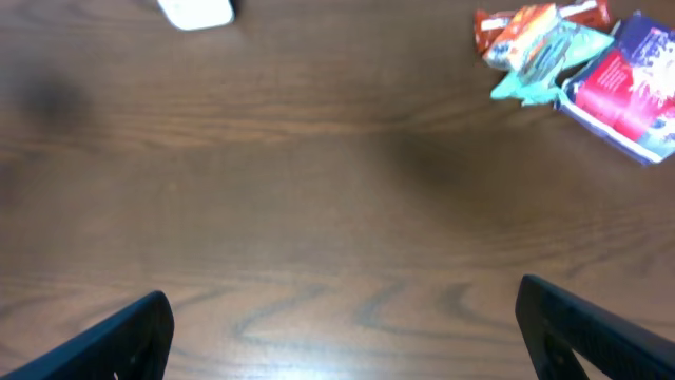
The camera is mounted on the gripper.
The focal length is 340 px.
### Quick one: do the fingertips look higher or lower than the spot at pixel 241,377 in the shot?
The fingertips are higher in the shot.

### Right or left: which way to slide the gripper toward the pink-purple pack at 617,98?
That's right.

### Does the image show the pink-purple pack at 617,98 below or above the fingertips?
The pink-purple pack at 617,98 appears above the fingertips in the image.

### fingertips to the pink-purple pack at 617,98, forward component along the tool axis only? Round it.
The pink-purple pack at 617,98: 29 cm.

